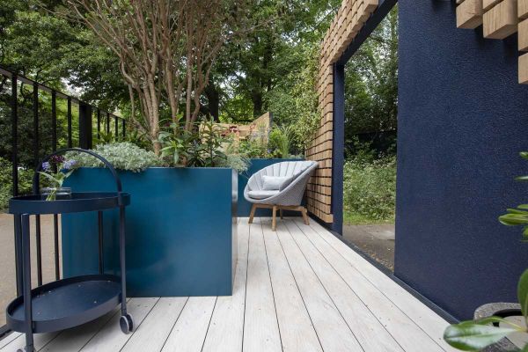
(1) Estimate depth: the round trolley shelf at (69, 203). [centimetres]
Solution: 126.8
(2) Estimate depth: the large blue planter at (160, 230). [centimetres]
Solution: 174.2
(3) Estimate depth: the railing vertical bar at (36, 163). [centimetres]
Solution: 163.0
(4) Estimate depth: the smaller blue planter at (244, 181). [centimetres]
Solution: 438.0
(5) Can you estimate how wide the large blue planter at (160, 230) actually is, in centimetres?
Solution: 87.6
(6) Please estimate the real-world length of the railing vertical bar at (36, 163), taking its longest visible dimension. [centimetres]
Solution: 102.0
